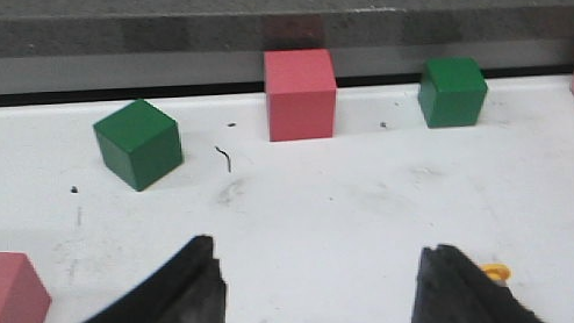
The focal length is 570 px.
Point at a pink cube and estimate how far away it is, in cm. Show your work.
Location: (300, 77)
Edge pixels: (298, 50), (304, 138)
Size in the image = sqrt((304 - 298)^2 + (138 - 50)^2) = 88 px
Actual size ≈ 8.0 cm
Distance from the camera = focal length * actual size / size in the image = 570 * 8.0 / 88 = 51.8 cm
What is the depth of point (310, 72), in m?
0.501
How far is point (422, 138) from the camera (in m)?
0.539
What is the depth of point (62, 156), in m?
0.496
